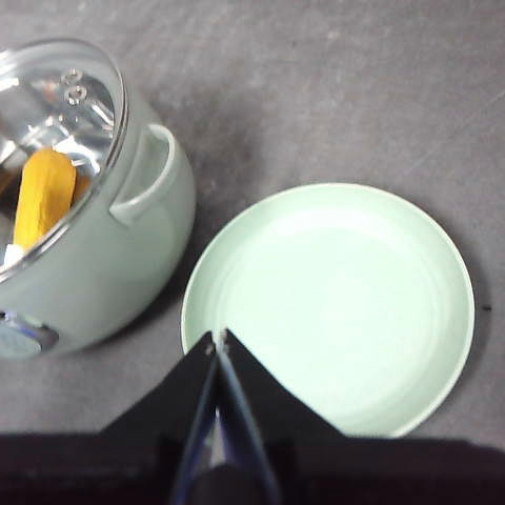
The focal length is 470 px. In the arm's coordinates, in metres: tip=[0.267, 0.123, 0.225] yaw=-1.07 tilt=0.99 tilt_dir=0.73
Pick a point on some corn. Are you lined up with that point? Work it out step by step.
Corn: pixel (44, 196)
Spot straight below the gripper: (325, 468)
Error right in the picture ~ -0.192 m
Error up in the picture ~ 0.200 m
Picture right, in the arm's axes = (cos(yaw), sin(yaw)) = (cos(-1.07), sin(-1.07)) = (0.480, -0.877)
Picture up, in the arm's axes = (-sin(yaw), cos(yaw)) = (0.877, 0.480)
Move = error right * picture right + error up * picture up = -0.192 * (0.480, -0.877) + 0.200 * (0.877, 0.480) = (0.083, 0.264) m
New position = tip + move = (0.267, 0.123) + (0.083, 0.264) = (0.350, 0.387) m
Distance to move = sqrt(0.083**2 + 0.264**2) = 0.277 m
Lined up (within 0.02 m)? 0.277 >= 0.02, so no
